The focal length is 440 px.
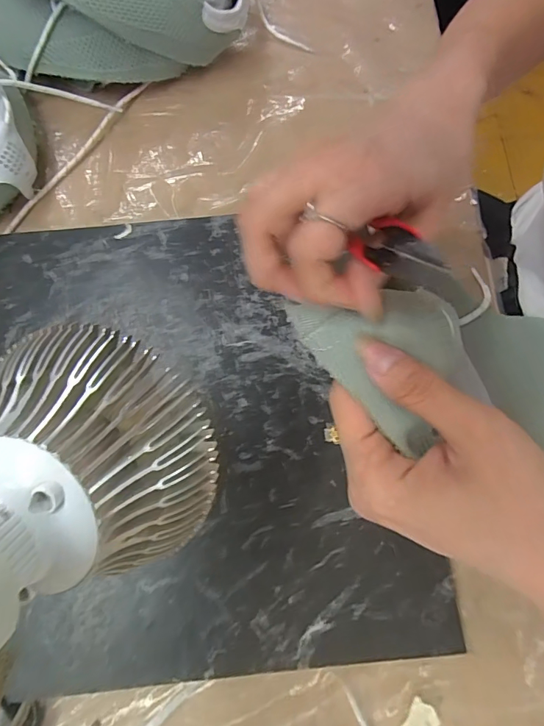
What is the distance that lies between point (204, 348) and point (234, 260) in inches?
2.91

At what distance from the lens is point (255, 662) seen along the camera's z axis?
29.4 cm

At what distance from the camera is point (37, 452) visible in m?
0.120

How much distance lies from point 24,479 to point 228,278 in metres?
0.242

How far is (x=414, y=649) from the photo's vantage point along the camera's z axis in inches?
11.88

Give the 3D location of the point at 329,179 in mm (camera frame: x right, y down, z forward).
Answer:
(23, -76, 174)

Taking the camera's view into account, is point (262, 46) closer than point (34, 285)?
No

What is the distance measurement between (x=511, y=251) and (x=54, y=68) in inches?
16.94

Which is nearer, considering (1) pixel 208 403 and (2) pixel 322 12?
(1) pixel 208 403

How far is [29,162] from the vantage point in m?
0.331

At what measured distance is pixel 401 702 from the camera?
1.017ft

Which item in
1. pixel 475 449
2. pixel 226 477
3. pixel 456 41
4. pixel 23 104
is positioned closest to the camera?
pixel 475 449

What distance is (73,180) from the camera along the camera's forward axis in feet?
1.218

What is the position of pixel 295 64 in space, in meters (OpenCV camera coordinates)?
(0.024, -0.300, 0.404)

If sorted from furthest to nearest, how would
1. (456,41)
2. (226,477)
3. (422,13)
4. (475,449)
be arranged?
(422,13) → (226,477) → (456,41) → (475,449)

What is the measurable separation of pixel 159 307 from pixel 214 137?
178 millimetres

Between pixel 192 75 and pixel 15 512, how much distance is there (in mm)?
426

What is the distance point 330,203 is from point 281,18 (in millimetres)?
378

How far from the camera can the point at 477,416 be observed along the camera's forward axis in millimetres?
183

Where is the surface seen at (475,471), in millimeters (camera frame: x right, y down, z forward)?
(76, 38, 181)

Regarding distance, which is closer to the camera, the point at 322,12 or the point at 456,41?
the point at 456,41

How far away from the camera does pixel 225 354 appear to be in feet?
1.071

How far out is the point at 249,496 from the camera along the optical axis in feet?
1.015
